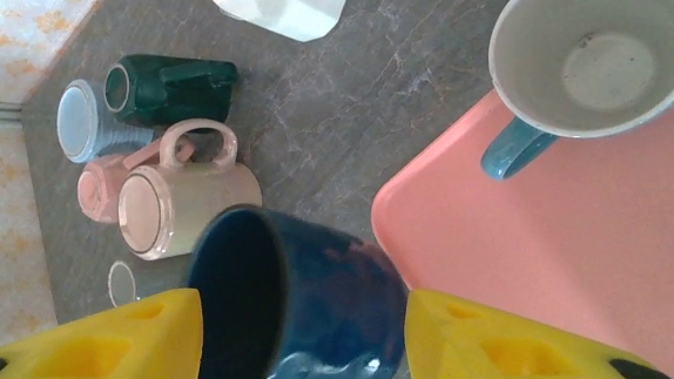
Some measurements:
Which way should the gripper drift, left or right, to bump into the white mug at pixel <581, 51>?
Right.

If the camera pans left, will the white mug at pixel <581, 51> drift toward the middle of the frame?
No.

Is the dark blue mug at pixel <304, 299>'s center x pixel coordinate less than the cream-white mug at pixel <169, 200>'s?
No.

Mirror this picture across its horizontal midline: is the dark green mug at pixel <150, 89> now left or right of centre?
Left.

Which half of the photo, left or right, would you crop off to get rid of the pale pink mug at pixel <103, 176>?
Left.

Quick one: tapping the dark blue mug at pixel <304, 299> to move it farther from the dark green mug at pixel <150, 89>. right or left side, as seen in the image?
Left.

